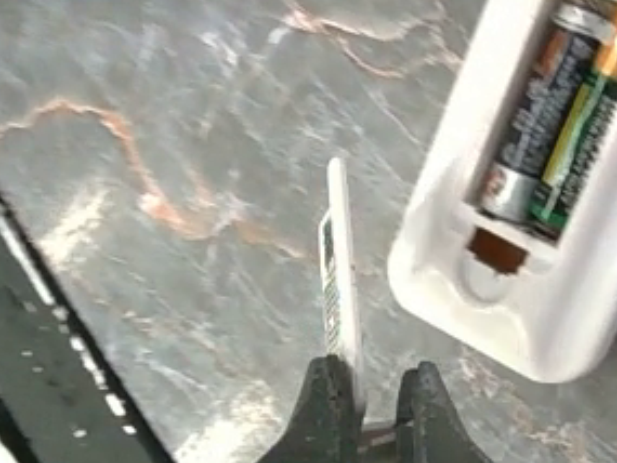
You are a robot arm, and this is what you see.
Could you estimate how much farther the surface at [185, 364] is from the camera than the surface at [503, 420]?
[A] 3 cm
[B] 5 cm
[B]

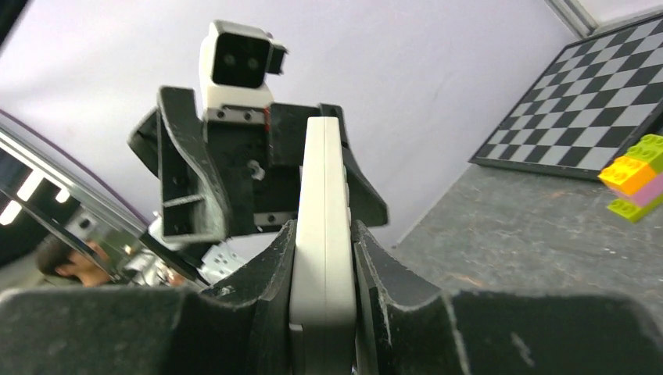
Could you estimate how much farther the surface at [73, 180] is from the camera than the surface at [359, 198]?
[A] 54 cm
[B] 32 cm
[A]

